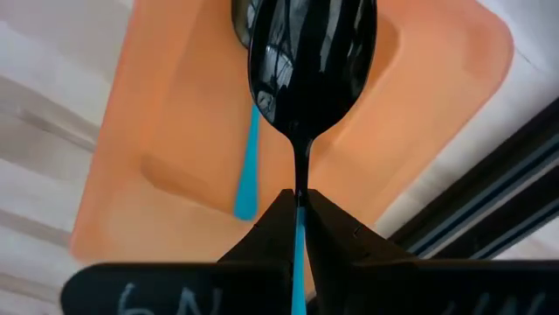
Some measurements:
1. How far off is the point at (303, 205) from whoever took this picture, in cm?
roughly 9.9 cm
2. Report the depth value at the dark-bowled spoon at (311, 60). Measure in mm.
roughly 80 mm
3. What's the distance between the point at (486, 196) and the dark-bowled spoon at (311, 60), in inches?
roughly 7.7 in
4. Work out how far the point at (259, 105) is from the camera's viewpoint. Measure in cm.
roughly 8.6 cm
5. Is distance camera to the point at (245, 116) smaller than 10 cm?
no
